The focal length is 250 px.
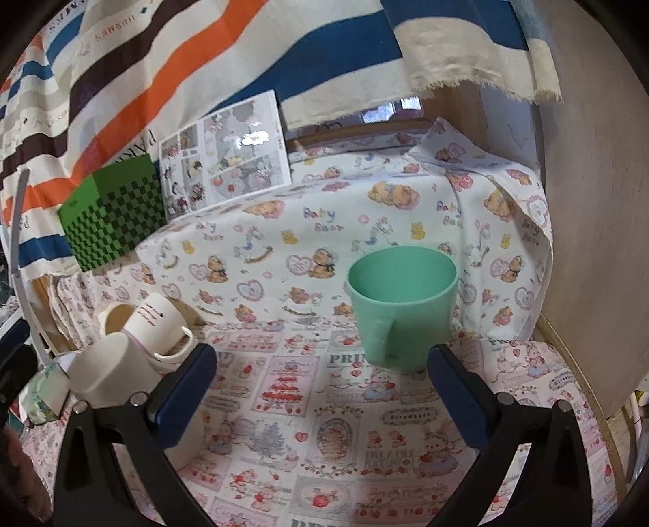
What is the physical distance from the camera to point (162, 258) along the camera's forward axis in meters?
0.286

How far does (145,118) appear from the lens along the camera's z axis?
0.300 m

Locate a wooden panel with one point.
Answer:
(600,203)

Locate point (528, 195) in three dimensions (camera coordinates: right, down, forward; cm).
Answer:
(20.7, -7.9, 17.8)

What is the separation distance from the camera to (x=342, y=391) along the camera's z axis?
0.665 ft

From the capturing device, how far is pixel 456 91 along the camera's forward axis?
0.785 feet

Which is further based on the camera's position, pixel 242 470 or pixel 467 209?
pixel 467 209

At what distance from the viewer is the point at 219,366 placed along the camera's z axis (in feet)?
0.848

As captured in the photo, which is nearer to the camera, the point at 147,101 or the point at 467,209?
the point at 467,209

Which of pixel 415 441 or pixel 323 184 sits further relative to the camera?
pixel 323 184

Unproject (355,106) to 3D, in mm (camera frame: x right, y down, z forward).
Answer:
(33, -175, 217)

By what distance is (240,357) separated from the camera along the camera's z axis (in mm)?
267

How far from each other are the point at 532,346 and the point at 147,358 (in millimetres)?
441

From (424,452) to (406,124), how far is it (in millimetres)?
389

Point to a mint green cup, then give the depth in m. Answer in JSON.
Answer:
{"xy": [402, 308], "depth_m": 0.156}

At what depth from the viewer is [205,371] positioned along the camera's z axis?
0.092m

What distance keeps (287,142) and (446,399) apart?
35.1cm

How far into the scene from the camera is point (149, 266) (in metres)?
0.296

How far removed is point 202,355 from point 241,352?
19.7 centimetres
